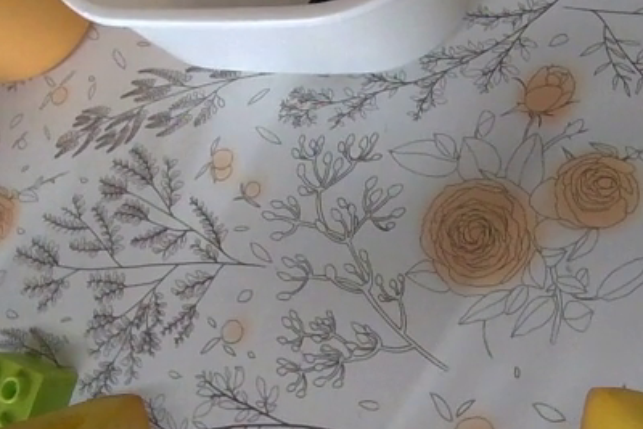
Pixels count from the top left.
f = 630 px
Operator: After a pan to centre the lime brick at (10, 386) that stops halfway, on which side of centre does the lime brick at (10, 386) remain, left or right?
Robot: Left
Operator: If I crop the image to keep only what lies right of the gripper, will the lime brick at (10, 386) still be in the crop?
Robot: No
